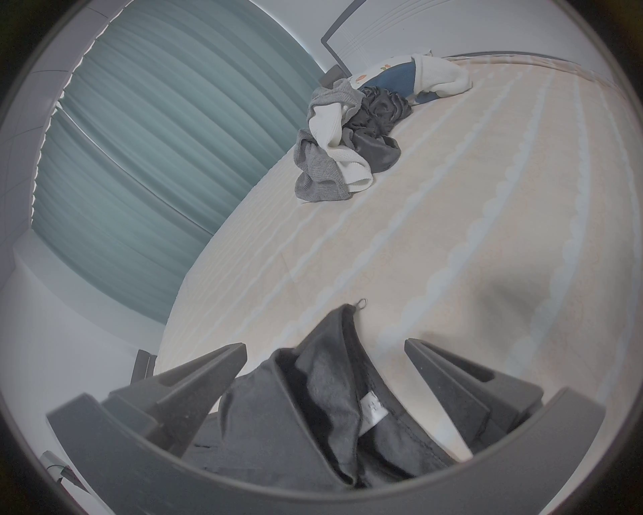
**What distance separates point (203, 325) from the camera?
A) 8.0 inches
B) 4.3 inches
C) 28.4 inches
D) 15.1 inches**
D) 15.1 inches

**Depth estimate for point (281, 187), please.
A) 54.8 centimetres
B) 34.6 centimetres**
A) 54.8 centimetres

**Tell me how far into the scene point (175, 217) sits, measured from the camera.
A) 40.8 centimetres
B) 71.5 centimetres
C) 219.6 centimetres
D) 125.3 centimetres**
D) 125.3 centimetres

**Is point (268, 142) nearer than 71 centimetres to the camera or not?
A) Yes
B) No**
B) No

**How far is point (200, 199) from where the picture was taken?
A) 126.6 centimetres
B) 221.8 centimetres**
A) 126.6 centimetres

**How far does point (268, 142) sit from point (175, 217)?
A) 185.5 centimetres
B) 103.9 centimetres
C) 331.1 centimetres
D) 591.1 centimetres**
B) 103.9 centimetres

